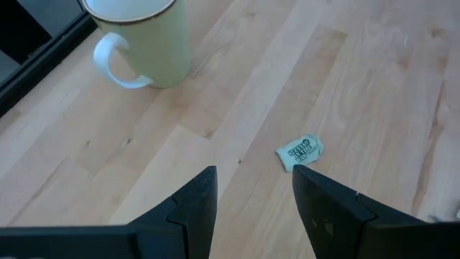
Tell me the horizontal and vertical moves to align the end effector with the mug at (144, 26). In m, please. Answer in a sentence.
Getting the TCP in line with the mug at (144, 26) takes 0.093 meters to the left and 0.075 meters up.
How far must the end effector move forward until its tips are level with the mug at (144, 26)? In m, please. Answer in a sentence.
Measured along the approach axis, the fingertips are short of the mug at (144, 26) by 0.142 meters.
